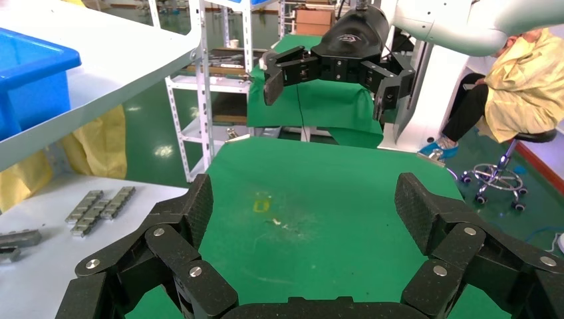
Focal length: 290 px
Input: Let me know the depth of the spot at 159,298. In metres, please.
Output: About 0.427 metres.
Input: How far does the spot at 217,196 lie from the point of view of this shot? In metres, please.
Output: About 0.637 metres.
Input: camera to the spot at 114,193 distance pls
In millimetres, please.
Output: About 786 millimetres.
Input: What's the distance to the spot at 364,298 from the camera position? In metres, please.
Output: About 0.454 metres.
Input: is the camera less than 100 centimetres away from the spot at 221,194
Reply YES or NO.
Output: YES.
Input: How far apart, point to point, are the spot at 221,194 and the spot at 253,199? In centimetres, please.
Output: About 7.4 centimetres.
